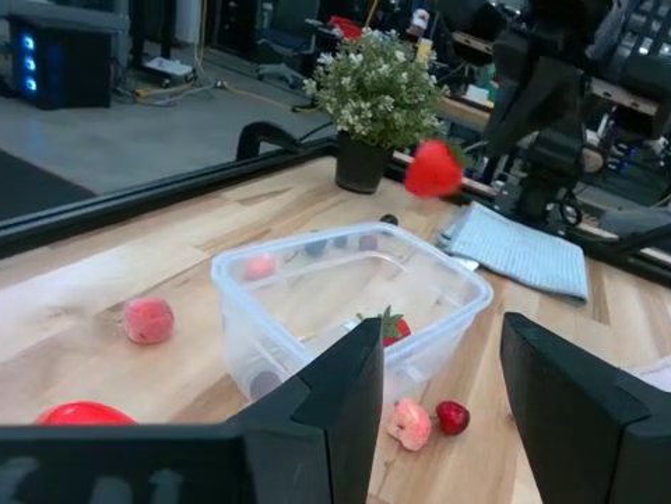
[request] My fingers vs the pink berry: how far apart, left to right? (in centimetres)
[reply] 17.7 centimeters to the left
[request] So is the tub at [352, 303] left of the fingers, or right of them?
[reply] Left
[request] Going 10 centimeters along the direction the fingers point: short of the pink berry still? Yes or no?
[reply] Yes
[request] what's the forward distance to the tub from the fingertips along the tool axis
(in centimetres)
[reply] 26.4 centimeters
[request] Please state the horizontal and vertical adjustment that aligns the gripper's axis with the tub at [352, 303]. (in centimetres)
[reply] 5.2 centimeters to the left; 12.0 centimeters down
